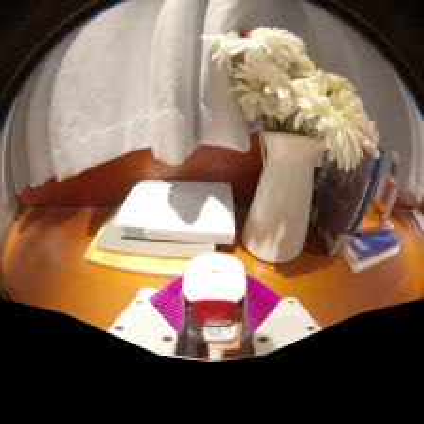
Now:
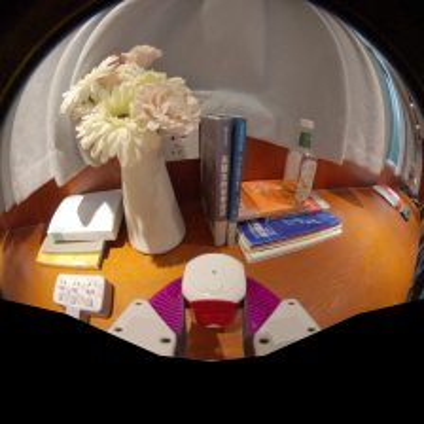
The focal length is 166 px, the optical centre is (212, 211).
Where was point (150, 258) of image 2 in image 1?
[274, 268]
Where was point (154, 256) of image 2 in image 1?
[277, 265]
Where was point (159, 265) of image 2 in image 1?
[286, 276]
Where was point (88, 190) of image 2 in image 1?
[176, 177]
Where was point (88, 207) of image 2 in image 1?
[185, 199]
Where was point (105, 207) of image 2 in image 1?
[214, 202]
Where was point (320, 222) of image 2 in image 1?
[390, 241]
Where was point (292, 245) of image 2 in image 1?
[377, 258]
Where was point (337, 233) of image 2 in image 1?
[397, 251]
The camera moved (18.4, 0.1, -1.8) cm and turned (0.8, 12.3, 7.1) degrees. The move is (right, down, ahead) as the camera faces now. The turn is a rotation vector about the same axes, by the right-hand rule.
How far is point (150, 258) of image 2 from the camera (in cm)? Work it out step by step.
In image 1: (274, 268)
Lens distortion: too large to triangulate
Depth ≈ 30.5 cm
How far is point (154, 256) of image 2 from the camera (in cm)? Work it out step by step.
In image 1: (277, 265)
Lens distortion: too large to triangulate
Depth ≈ 30.9 cm
